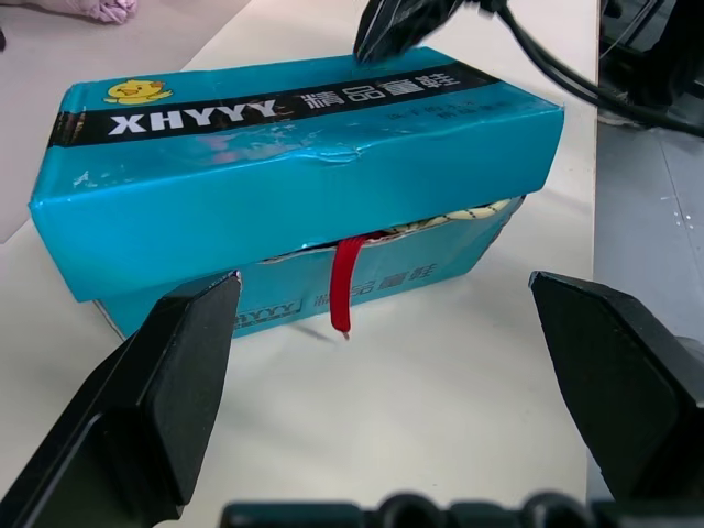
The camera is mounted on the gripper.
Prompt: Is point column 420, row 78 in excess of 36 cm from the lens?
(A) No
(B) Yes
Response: (A)

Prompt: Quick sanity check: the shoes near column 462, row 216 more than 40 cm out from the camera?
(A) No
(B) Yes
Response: (A)

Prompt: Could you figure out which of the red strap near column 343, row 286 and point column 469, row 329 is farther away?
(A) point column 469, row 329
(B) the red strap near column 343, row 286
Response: (A)

